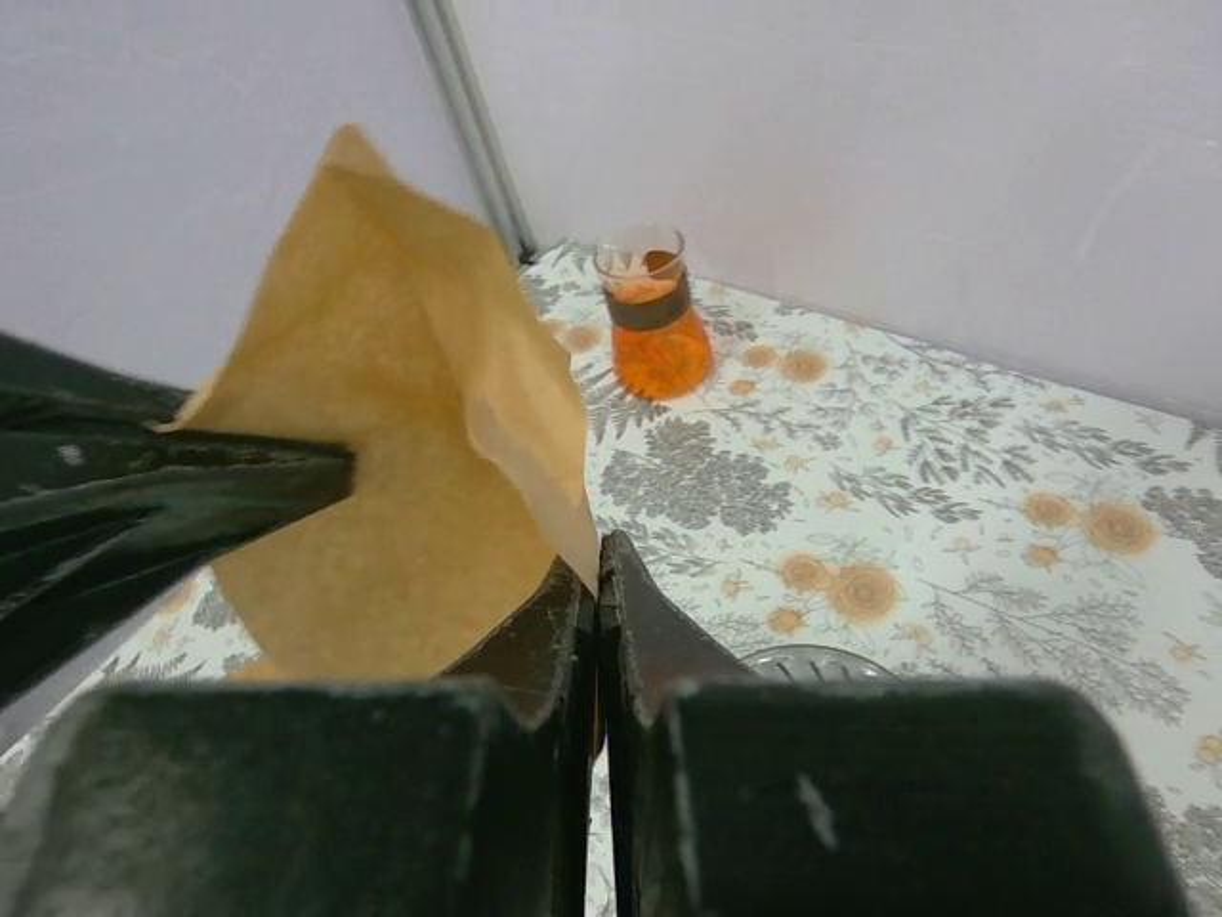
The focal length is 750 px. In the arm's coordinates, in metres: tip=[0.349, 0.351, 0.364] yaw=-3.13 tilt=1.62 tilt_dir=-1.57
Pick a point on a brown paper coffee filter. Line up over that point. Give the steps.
Brown paper coffee filter: pixel (392, 342)
Where the gripper would land: below the picture
Error right in the picture: about -0.026 m
Error up in the picture: about 0.015 m
Picture right, in the arm's axes = (cos(yaw), sin(yaw)) = (cos(-3.13), sin(-3.13)) = (-1.000, -0.012)
Picture up, in the arm's axes = (-sin(yaw), cos(yaw)) = (0.012, -1.000)
Move = error right * picture right + error up * picture up = -0.026 * (-1.000, -0.012) + 0.015 * (0.012, -1.000) = (0.026, -0.015) m
Goal = tip + move = (0.349, 0.351) + (0.026, -0.015) = (0.375, 0.336) m
Distance to move = sqrt(0.026^2 + (-0.015)^2) = 0.030 m
Lined up before moving (within 0.02 m)? 0.030 >= 0.02, so no
